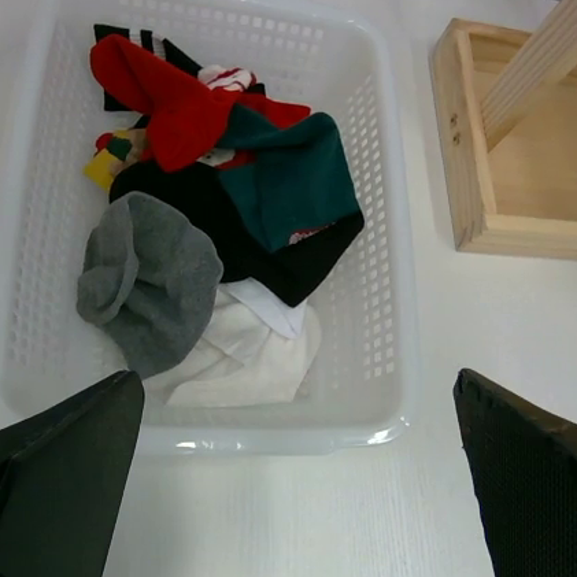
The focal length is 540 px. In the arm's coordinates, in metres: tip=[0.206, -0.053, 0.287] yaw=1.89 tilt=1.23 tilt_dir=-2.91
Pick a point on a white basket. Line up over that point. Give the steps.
White basket: at (320, 59)
Spot straight below the gripper: (224, 449)
Gap right in the image ≈ 0.071 m
Gap up in the image ≈ 0.328 m
Image right, in the arm's axes = (cos(yaw), sin(yaw)) = (cos(1.89), sin(1.89)) = (-0.314, 0.949)
Image up, in the arm's axes = (-sin(yaw), cos(yaw)) = (-0.949, -0.314)
Move = gap right · image right + gap up · image up = 0.071 · (-0.314, 0.949) + 0.328 · (-0.949, -0.314) = (-0.334, -0.036) m
New position = tip + move = (0.206, -0.053) + (-0.334, -0.036) = (-0.128, -0.089) m
Distance to move = √((-0.334)² + (-0.036)²) = 0.336 m
Lined up before the move (within 0.02 m)? 0.336 ≥ 0.02, so no
